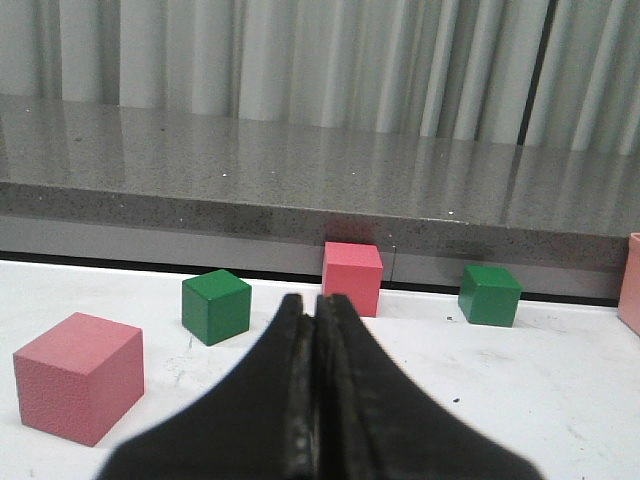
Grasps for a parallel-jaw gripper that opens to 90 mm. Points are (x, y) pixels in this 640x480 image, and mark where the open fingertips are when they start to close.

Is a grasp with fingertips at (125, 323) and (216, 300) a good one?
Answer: No

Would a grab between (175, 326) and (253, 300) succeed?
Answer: Yes

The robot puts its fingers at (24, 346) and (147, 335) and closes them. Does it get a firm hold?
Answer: No

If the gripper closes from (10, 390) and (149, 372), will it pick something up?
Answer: Yes

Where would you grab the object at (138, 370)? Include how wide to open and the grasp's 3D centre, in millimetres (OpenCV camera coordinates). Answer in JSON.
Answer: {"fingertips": [[12, 400], [147, 359]], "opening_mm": 90, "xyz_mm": [-170, 116, 356]}

